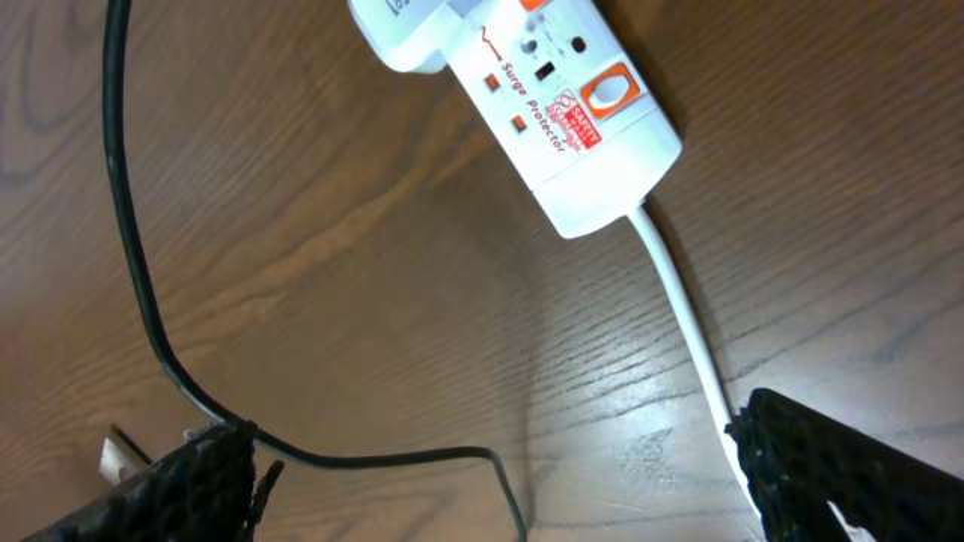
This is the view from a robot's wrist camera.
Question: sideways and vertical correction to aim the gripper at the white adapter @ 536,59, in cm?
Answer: 2.5 right and 6.6 up

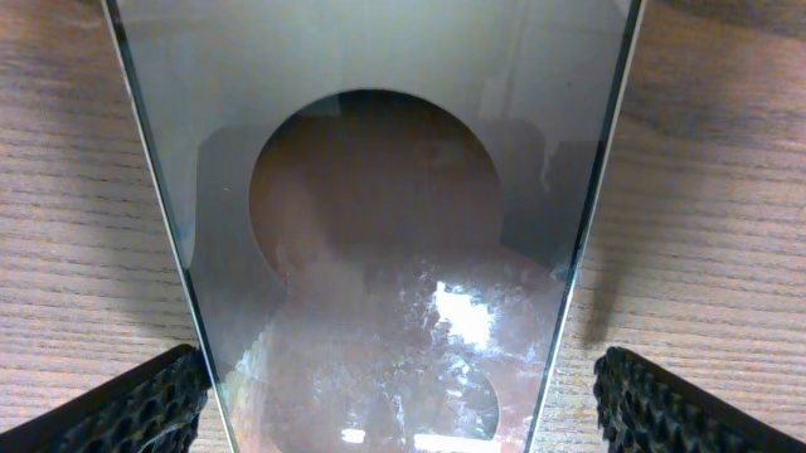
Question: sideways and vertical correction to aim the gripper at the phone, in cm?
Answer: 0.4 left and 5.5 up

